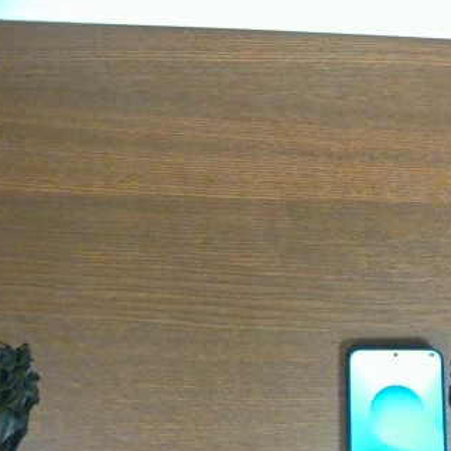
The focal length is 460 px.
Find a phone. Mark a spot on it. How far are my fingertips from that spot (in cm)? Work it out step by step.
Where the fingertips would meet: at (247, 377), depth ≈ 9.5 cm
Phone: at (397, 405), depth ≈ 35.2 cm
Forward = object depth - fingertip depth = 35.2 - 9.5 = 25.7 cm
Right of the fingertips ≈ 11.3 cm
Down from the fingertips ≈ 11.3 cm
Distance = sqrt(forward^2 + right^2 + down^2) = sqrt(25.7^2 + 11.3^2 + 11.3^2) = 30.3 cm
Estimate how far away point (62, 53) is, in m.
0.388
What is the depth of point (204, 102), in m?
0.388
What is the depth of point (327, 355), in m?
0.364
